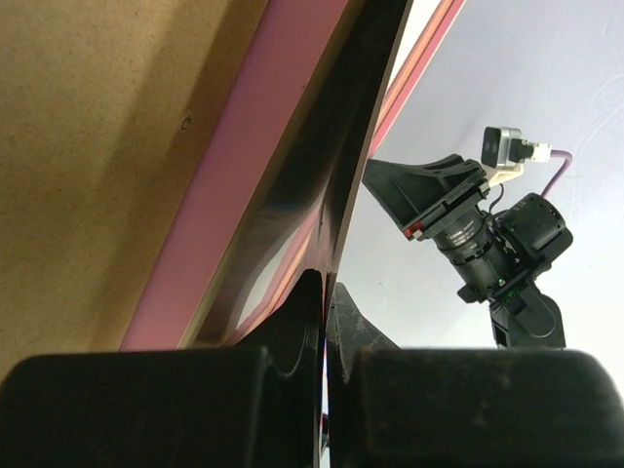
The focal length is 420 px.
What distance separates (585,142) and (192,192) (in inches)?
24.80

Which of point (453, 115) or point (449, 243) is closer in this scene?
point (449, 243)

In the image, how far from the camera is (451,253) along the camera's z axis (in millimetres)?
442

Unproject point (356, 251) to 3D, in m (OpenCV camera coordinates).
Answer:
(0.077, 0.029, 0.725)

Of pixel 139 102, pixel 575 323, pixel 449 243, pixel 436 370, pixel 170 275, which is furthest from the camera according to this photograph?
pixel 575 323

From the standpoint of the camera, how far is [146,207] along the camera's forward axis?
10.5 cm

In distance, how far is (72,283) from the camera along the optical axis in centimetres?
9.4

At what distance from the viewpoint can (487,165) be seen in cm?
43.4

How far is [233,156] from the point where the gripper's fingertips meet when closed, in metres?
0.059

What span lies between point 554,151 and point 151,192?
0.631 meters

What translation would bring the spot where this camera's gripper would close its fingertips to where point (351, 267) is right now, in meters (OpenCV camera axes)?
(0.066, 0.041, 0.592)

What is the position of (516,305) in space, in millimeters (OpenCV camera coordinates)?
(215, 75, 430)

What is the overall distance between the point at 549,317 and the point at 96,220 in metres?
0.450

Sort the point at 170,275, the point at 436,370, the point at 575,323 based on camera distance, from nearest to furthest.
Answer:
the point at 436,370
the point at 170,275
the point at 575,323

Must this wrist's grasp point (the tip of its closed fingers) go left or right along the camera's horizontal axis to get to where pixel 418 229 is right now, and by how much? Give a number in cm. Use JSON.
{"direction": "right", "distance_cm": 10.2}

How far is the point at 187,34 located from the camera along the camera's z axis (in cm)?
8.0

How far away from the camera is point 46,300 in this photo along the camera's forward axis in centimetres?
8.9

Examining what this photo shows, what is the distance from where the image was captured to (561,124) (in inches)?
22.56

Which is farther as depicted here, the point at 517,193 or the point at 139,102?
the point at 517,193

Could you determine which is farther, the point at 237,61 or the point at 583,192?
the point at 583,192

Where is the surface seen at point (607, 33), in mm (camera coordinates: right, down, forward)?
(386, -262, 524)

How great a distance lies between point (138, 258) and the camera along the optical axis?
0.385 feet

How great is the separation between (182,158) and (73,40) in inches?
1.86

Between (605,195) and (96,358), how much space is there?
0.714m

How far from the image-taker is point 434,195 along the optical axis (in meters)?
0.406

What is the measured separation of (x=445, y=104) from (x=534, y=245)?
0.264m

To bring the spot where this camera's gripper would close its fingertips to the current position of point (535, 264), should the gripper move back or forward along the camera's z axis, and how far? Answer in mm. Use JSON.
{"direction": "forward", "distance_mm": 292}
